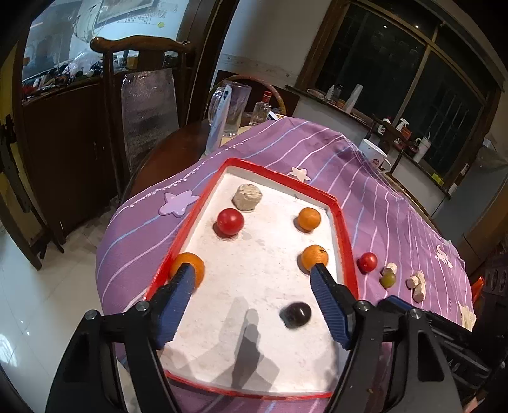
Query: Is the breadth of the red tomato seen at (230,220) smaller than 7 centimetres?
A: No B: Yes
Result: B: Yes
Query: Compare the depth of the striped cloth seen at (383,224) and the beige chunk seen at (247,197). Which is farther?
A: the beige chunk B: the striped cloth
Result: B: the striped cloth
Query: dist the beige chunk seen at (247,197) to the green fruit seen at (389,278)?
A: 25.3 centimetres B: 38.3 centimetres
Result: A: 25.3 centimetres
